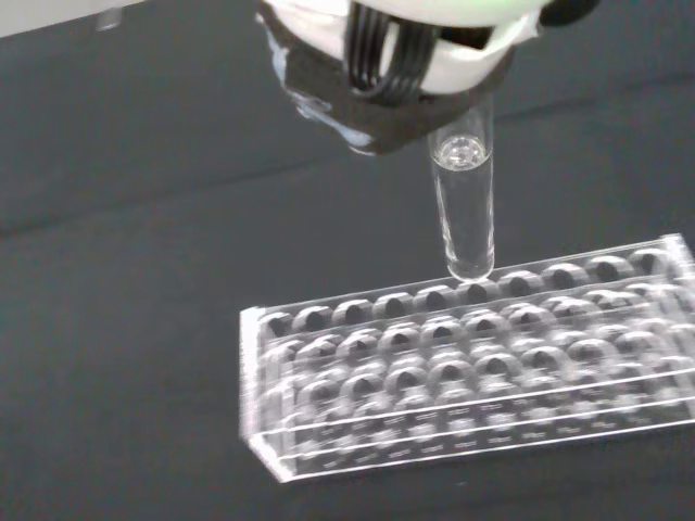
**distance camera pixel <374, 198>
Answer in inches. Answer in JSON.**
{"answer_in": 20.6}

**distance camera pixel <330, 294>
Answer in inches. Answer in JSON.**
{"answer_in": 18.8}

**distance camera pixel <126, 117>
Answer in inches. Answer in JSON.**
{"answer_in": 25.5}

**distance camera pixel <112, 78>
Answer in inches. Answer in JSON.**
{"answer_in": 27.2}

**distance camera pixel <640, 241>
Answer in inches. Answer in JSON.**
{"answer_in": 17.8}

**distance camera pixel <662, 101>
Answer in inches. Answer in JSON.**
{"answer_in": 20.6}

